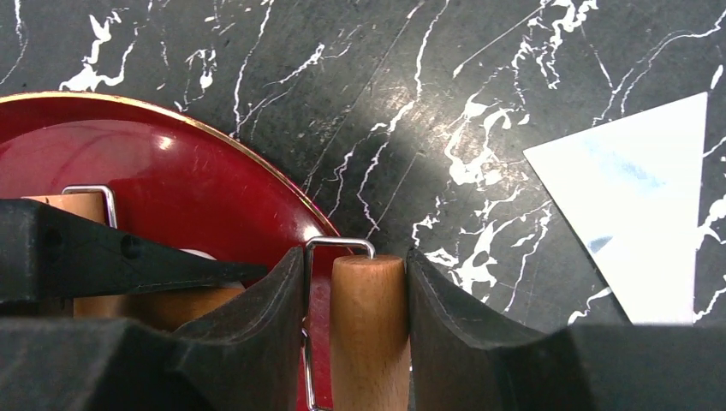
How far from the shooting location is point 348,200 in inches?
7.38

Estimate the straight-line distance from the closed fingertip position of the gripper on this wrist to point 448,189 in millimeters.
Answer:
66

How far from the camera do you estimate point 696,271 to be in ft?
0.597

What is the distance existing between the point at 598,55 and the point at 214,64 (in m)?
0.180

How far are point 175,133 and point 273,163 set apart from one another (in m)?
0.049

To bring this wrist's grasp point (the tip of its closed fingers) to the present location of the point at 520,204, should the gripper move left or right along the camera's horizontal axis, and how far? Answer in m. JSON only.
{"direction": "right", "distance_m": 0.085}

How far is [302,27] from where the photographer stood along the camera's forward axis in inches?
6.85

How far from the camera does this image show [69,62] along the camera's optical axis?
0.605ft

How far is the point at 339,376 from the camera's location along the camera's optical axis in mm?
123

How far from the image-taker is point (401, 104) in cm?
17.7

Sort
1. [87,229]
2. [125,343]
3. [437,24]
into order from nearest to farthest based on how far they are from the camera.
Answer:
[125,343], [87,229], [437,24]

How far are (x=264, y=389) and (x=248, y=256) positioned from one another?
12.8 centimetres

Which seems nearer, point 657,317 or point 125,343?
point 125,343

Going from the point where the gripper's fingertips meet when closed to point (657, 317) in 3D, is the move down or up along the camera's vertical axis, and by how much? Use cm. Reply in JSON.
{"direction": "down", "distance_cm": 3.7}

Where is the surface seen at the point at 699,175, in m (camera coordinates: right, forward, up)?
(0.159, 0.174, 0.016)

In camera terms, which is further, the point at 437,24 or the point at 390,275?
the point at 437,24

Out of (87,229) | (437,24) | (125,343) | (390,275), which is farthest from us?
(437,24)

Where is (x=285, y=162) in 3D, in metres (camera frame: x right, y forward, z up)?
(-0.039, 0.186, 0.024)

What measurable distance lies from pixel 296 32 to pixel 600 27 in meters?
0.139

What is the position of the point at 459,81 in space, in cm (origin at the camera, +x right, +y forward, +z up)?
(4.5, 17.4, 6.0)

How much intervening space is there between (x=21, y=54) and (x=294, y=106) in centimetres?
14.1

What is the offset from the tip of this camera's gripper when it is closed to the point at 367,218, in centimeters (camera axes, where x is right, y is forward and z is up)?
(1.0, 3.9, 1.3)

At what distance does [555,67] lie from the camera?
0.557ft

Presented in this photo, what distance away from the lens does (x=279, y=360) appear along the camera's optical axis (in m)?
0.079

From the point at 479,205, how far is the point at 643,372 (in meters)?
0.156

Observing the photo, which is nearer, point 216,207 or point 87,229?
point 87,229

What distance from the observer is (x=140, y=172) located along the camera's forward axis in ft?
0.606
